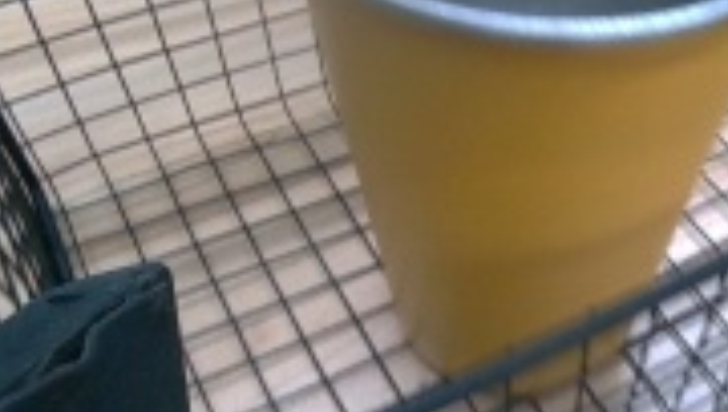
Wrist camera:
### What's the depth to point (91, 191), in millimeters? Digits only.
250

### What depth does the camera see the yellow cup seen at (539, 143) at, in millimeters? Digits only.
123

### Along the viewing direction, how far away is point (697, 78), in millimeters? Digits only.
118

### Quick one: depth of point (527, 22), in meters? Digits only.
0.105

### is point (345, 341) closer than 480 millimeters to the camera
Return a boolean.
True

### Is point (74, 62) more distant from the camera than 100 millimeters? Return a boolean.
True

